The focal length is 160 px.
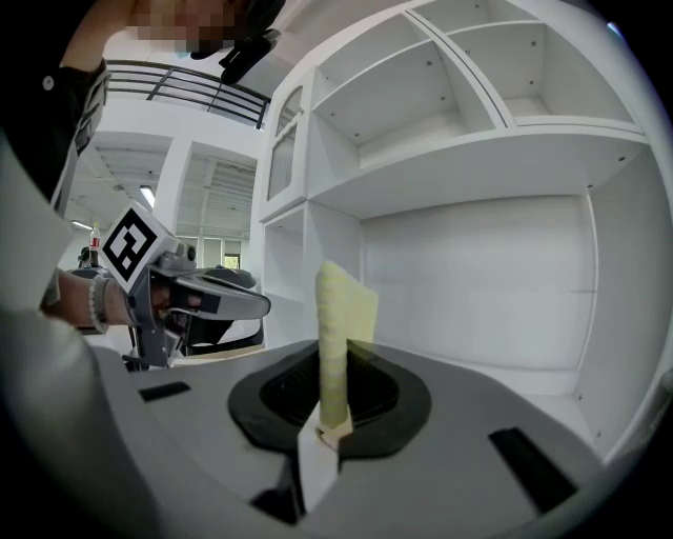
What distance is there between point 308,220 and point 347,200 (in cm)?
11.1

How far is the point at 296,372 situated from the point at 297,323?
0.634 m

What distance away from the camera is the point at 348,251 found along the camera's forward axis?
1.626 feet

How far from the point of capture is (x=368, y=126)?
452mm

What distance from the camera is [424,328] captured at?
0.426 meters

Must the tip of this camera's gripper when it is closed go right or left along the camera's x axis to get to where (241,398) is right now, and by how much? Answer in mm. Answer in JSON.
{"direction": "left", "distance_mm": 26}

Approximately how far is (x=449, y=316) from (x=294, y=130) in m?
0.750

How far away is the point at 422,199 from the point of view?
36.0 centimetres

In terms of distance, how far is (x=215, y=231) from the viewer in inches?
149.20

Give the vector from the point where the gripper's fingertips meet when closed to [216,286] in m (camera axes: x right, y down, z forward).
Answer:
(-0.118, -0.030, 0.034)

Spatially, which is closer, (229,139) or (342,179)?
(342,179)

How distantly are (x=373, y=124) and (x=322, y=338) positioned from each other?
650 mm

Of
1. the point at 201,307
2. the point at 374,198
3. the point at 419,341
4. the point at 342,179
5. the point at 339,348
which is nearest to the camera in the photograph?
the point at 339,348

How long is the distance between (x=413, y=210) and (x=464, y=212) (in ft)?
0.487

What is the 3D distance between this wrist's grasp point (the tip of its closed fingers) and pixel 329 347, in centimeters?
2.2

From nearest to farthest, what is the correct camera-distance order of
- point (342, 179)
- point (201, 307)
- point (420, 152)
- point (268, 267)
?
point (201, 307) < point (420, 152) < point (342, 179) < point (268, 267)

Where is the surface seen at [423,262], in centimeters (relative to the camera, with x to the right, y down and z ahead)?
(25.7, -0.7, 43.9)

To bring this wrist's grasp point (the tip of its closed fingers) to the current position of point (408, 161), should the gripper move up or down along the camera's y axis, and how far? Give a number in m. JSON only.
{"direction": "up", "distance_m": 0.218}

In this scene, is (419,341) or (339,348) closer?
(339,348)

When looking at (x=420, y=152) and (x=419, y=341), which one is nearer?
(x=420, y=152)

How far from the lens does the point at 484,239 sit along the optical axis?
323mm

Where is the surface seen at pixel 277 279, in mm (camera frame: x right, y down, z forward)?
(-237, 58, 603)

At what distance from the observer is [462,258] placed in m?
0.364

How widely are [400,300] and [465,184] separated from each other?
0.370 meters

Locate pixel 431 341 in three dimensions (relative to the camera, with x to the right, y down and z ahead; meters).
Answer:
(0.282, 0.229, 0.405)

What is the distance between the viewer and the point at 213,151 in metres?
1.257

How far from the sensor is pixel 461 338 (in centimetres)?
35.0
